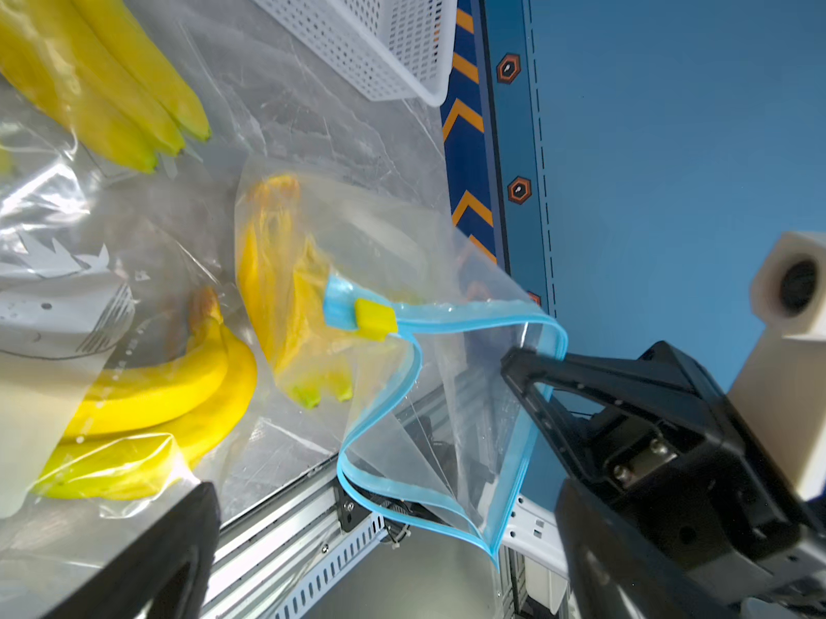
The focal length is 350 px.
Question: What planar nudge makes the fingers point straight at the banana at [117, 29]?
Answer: Slide 20.3 cm to the left and 14.2 cm up.

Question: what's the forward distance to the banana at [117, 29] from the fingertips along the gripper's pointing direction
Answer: Around 25.5 cm to go.

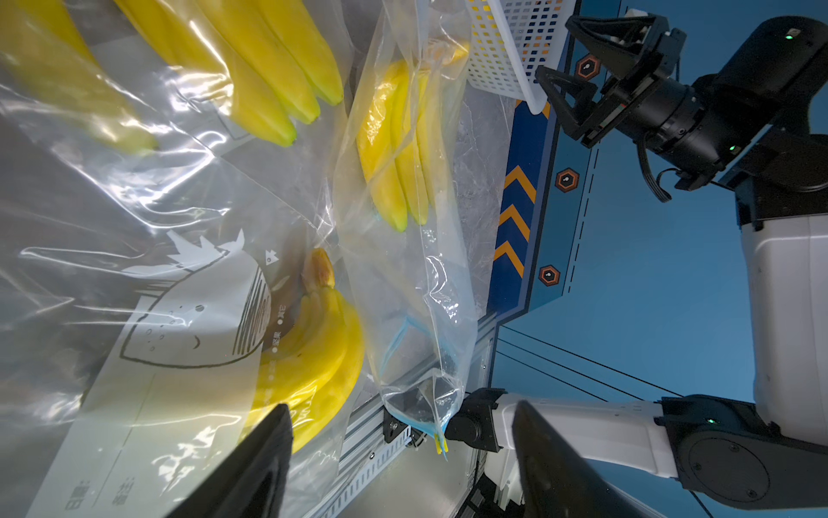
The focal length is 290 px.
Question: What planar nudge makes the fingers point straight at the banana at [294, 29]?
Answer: Slide 7.7 cm to the left and 12.7 cm up.

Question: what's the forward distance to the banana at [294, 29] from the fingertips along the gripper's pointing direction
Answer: Around 18.4 cm to go.

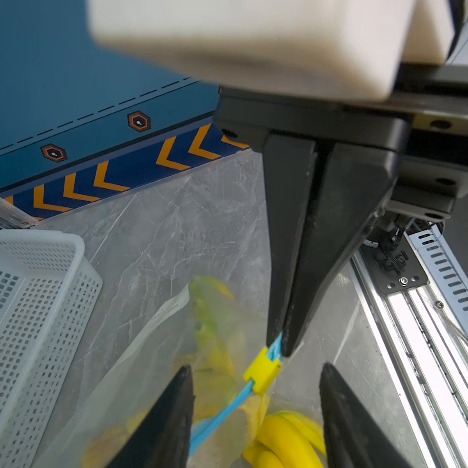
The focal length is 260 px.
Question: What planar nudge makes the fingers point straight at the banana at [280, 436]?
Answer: Slide 2.3 cm to the right and 21.7 cm down.

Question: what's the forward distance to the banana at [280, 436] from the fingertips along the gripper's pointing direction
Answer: Around 9.2 cm to go.

